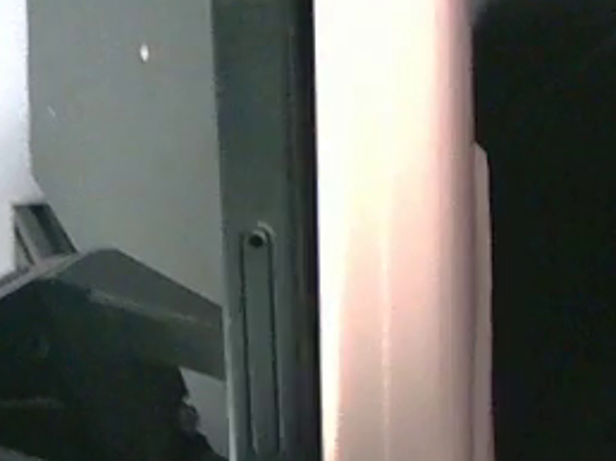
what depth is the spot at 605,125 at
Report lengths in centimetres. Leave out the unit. 11.7
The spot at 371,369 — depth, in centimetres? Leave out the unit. 7.8
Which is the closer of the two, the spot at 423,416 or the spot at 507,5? spot at 423,416
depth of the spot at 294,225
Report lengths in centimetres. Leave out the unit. 8.6
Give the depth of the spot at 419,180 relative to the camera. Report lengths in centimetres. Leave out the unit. 7.7
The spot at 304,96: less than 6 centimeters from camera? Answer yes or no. no
